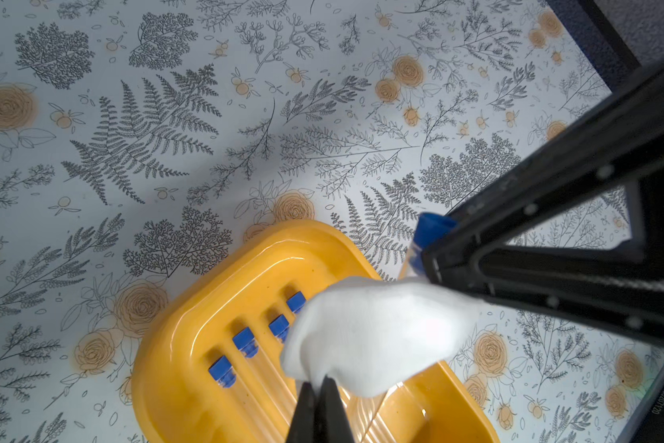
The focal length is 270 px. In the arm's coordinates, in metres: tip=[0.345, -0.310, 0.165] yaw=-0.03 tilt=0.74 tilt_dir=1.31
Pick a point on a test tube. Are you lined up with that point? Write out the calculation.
Test tube: at (259, 361)
Where the gripper would land if lowered vertically: (281, 344)
Gap right in the image ≈ -0.018 m
Gap up in the image ≈ -0.013 m
Image right, in the arm's axes = (cos(yaw), sin(yaw)) = (cos(-0.03), sin(-0.03)) = (1.000, -0.030)
Image up, in the arm's axes = (-sin(yaw), cos(yaw)) = (0.030, 1.000)
Move = gap right * image right + gap up * image up = -0.018 * (1.000, -0.030) + (-0.013) * (0.030, 1.000) = (-0.018, -0.012) m
Goal = tip + move = (0.345, -0.310) + (-0.018, -0.012) = (0.327, -0.322) m
Length of the move = sqrt((-0.018)^2 + (-0.012)^2) = 0.022 m
Lined up (within 0.02 m)? 0.022 >= 0.02, so no
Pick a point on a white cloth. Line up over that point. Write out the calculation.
White cloth: at (379, 321)
Where the gripper would land if lowered vertically: (281, 344)
Gap right in the image ≈ 0.017 m
Gap up in the image ≈ 0.023 m
Image right, in the arm's axes = (cos(yaw), sin(yaw)) = (cos(-0.03), sin(-0.03)) = (1.000, -0.030)
Image up, in the arm's axes = (-sin(yaw), cos(yaw)) = (0.030, 1.000)
Move = gap right * image right + gap up * image up = 0.017 * (1.000, -0.030) + 0.023 * (0.030, 1.000) = (0.018, 0.022) m
Goal = tip + move = (0.345, -0.310) + (0.018, 0.022) = (0.363, -0.288) m
Length of the move = sqrt(0.018^2 + 0.022^2) = 0.028 m
Already lined up (within 0.02 m)? 0.028 >= 0.02, so no
